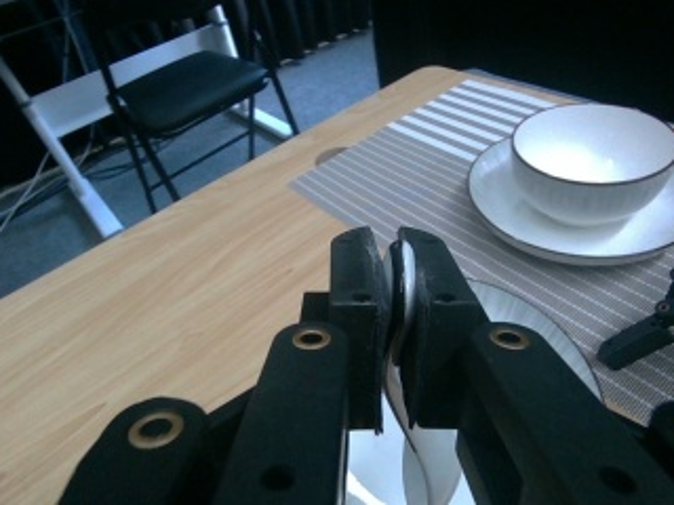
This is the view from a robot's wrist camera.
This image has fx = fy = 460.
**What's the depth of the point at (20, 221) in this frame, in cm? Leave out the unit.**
171.5

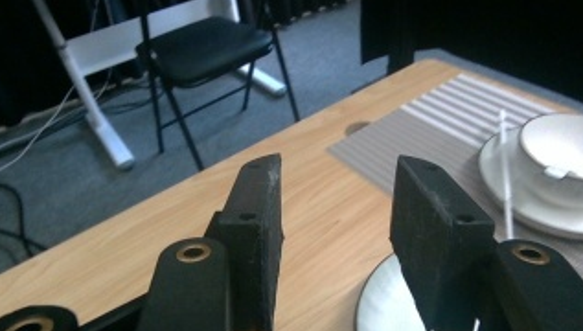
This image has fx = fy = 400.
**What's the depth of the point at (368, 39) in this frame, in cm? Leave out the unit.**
161.4

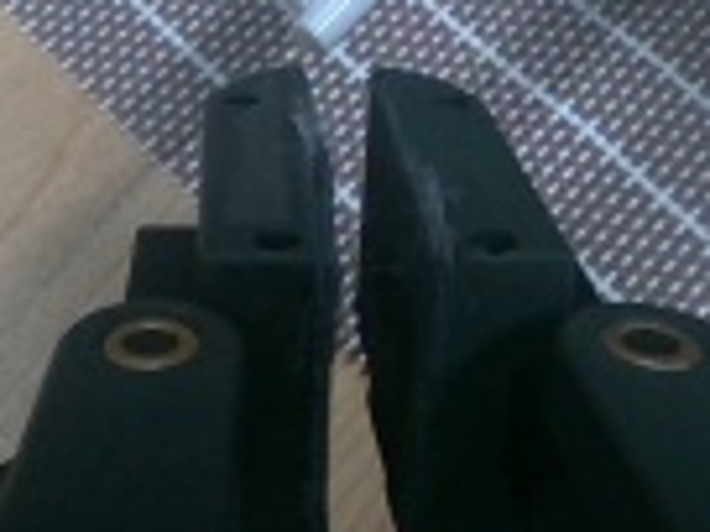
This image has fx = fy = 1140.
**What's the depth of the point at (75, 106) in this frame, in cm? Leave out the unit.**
13.5

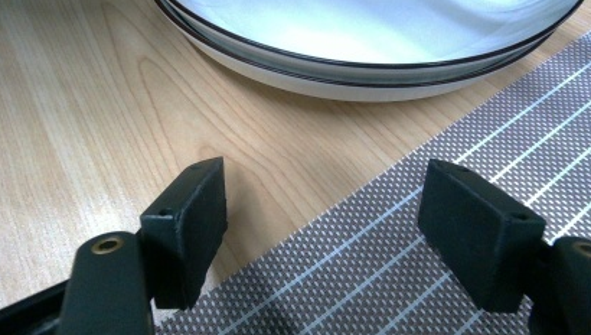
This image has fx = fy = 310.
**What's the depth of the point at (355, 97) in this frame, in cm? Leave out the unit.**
10.1

